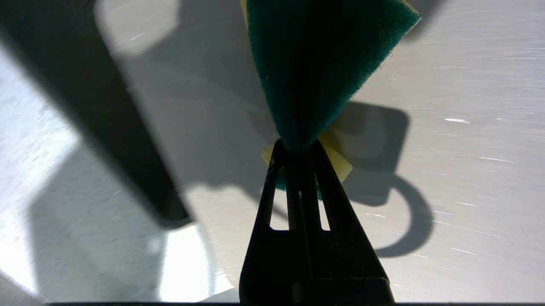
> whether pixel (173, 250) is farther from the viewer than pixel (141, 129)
Yes.
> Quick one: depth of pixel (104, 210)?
25.5 centimetres.
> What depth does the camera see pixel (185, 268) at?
29.1 centimetres.
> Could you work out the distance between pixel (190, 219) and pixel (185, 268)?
6.4 centimetres.
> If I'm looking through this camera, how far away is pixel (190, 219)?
26.7 centimetres.
